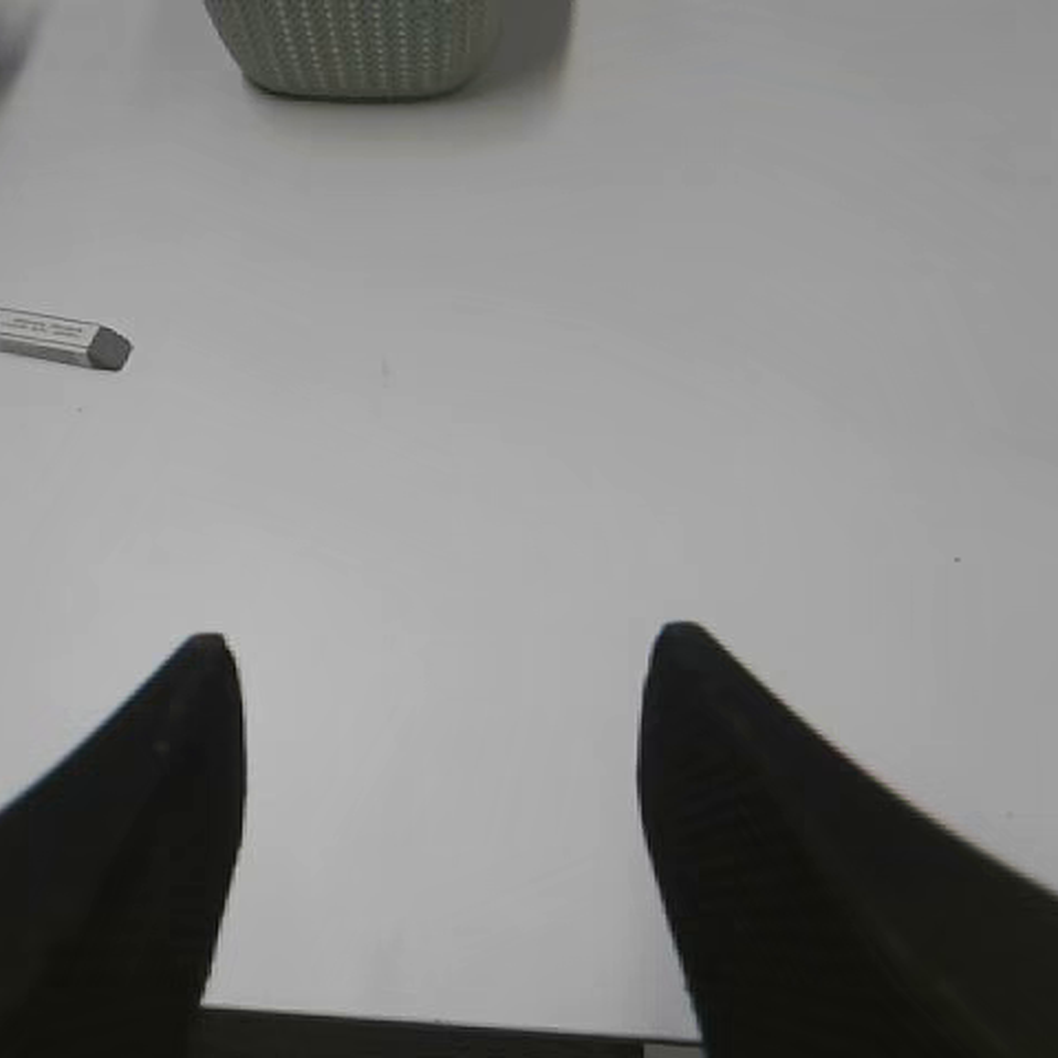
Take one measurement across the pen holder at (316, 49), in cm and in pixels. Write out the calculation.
Physical size ≈ 12.3 cm
Edges: (228, 50), (492, 50)
Size in pixels = 492 - 228 = 264 px
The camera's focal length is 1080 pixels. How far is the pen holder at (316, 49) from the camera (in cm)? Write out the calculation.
Distance from the camera = focal length · physical size / size in pixels = 1080 · 12.3 / 264 = 50.3 cm
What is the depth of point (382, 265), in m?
0.467
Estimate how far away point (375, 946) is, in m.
0.327
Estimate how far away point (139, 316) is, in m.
0.458
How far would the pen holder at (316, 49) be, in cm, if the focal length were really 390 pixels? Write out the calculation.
Distance from the camera = focal length · physical size / size in pixels = 390 · 12.3 / 264 = 18.2 cm
